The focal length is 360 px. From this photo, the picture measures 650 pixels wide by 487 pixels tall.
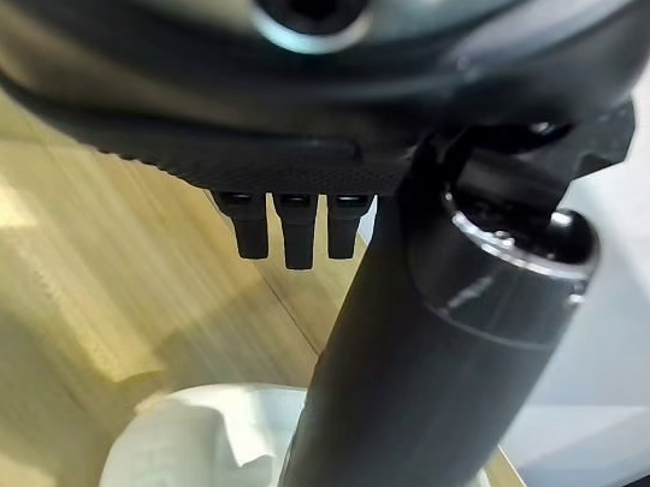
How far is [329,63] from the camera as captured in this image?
44 millimetres

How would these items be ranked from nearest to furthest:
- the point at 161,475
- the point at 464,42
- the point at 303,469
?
the point at 464,42 → the point at 303,469 → the point at 161,475

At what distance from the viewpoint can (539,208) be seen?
0.06m

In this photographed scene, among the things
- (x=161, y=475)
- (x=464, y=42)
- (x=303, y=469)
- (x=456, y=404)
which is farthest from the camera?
(x=161, y=475)

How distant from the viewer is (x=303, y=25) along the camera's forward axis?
0.04m

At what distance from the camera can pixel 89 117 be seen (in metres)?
0.05

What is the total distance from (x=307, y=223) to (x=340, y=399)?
0.07m

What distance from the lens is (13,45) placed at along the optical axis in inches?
1.78

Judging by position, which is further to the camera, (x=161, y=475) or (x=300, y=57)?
(x=161, y=475)

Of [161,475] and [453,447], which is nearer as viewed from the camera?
[453,447]

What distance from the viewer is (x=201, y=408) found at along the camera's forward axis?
0.14 m

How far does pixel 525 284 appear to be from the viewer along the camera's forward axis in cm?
5.3

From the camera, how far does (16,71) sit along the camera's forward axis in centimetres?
4.8

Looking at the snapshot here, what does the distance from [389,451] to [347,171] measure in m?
0.06

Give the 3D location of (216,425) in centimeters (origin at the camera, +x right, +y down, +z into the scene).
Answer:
(-4.3, 7.1, 14.0)

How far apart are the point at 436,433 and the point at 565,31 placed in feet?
0.21

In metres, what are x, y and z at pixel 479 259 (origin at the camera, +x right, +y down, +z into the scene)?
(0.023, 0.002, 0.053)

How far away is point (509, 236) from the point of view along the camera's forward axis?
0.186 ft

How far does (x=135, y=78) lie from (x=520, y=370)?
71 mm

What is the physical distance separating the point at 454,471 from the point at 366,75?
76mm

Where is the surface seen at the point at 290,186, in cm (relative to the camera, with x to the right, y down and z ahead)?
(-0.7, -1.1, 7.3)

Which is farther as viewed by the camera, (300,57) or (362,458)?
(362,458)
